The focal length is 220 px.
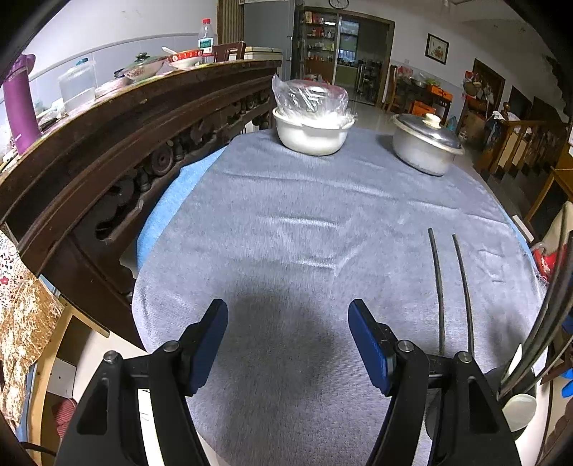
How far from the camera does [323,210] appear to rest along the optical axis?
1.074 feet

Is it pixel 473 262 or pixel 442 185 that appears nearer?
pixel 473 262

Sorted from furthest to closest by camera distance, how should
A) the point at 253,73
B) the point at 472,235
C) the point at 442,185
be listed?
the point at 253,73 → the point at 442,185 → the point at 472,235

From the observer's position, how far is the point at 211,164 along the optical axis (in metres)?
0.40

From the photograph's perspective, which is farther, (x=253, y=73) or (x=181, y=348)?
(x=253, y=73)

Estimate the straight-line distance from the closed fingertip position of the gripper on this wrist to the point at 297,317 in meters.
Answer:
0.10

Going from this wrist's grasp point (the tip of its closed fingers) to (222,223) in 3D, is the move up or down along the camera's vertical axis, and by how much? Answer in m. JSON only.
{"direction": "up", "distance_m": 0.067}

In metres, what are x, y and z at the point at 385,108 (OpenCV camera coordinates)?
(1.968, -2.724, 3.407)

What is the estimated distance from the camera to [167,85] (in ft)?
0.80

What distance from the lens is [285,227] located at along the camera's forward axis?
0.982ft

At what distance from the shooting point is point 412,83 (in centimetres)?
249.3

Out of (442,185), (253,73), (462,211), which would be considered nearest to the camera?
(462,211)

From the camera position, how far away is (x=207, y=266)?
0.25m

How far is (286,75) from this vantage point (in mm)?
2061

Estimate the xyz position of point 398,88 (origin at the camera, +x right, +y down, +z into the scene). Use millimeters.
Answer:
(2105, -2959, 2946)

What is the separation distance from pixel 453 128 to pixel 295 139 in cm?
478.3

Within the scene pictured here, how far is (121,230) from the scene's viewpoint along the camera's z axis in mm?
266

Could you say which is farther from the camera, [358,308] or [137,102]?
[137,102]

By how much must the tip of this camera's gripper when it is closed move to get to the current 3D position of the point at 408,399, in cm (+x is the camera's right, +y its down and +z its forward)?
(3.7, 1.1, -8.4)

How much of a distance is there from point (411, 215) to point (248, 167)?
313 mm

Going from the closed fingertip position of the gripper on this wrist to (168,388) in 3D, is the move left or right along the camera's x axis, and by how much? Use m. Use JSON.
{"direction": "left", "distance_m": 0.037}

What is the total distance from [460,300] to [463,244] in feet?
0.43

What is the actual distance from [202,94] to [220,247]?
329mm

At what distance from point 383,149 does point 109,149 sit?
0.60 metres

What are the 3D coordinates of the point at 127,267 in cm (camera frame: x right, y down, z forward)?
(-26.7, 3.5, 29.9)

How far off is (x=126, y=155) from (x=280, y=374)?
1.096 feet

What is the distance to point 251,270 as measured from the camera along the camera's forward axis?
0.829 ft
